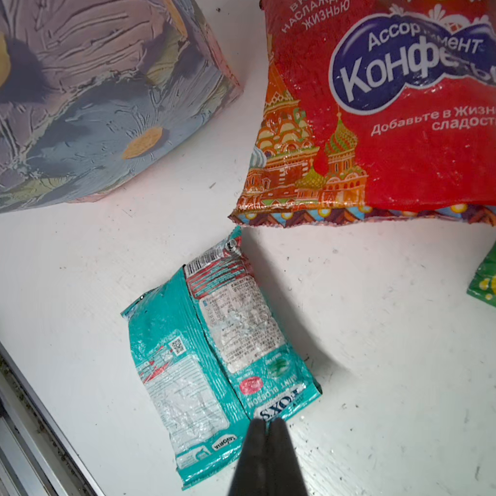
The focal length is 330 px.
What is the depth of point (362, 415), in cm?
24.5
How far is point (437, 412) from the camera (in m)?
0.229
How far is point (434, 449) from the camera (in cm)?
22.6
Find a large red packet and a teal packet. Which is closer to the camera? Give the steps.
Large red packet: at (409, 115), depth ≈ 21.4 cm
Teal packet: at (222, 370), depth ≈ 24.5 cm
Depths: 21.4 < 24.5
Closer to the camera: large red packet
